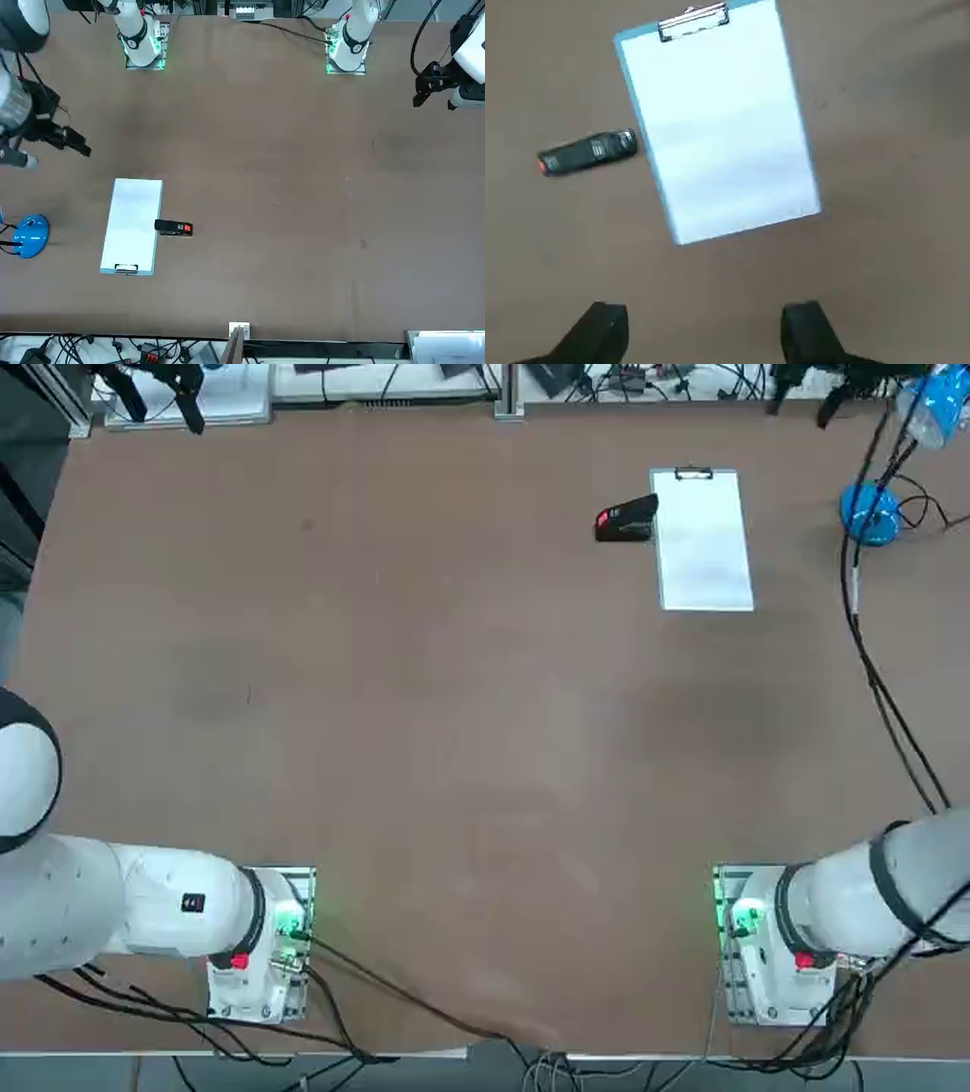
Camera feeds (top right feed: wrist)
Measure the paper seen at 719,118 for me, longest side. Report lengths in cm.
31.1 centimeters
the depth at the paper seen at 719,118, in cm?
50.0 centimeters
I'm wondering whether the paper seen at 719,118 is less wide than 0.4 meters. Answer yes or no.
Yes
